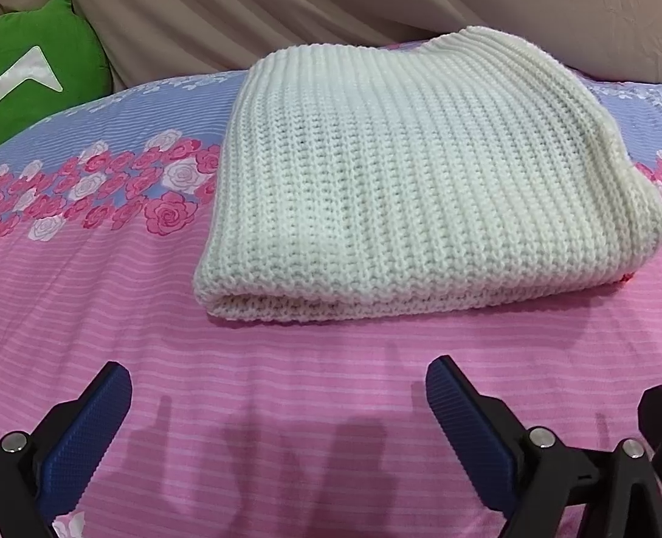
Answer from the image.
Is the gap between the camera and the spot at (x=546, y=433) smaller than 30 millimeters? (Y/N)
N
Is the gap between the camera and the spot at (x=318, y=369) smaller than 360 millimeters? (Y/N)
Y
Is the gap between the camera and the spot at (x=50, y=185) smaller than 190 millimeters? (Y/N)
N
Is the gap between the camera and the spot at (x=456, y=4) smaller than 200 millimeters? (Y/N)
N
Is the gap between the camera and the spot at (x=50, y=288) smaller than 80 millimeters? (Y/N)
N
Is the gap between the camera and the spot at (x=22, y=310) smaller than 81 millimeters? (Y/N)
N
